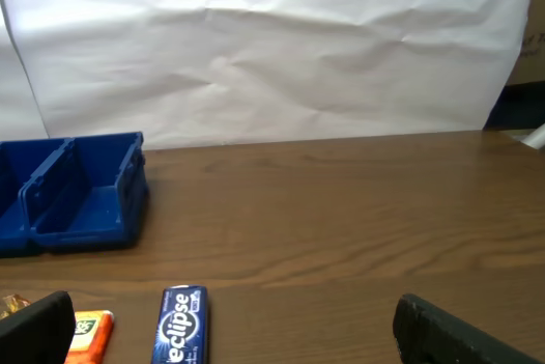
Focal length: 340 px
the tray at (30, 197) offset from the jaw tips along pointing direction: 23.0 cm
forward reach from the fingertips to the orange box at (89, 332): 10.8 cm
the blue pack from gripper fingertips: 18.2 cm
the tray side relative to gripper (left/right): left
the orange box left-right relation to gripper: left
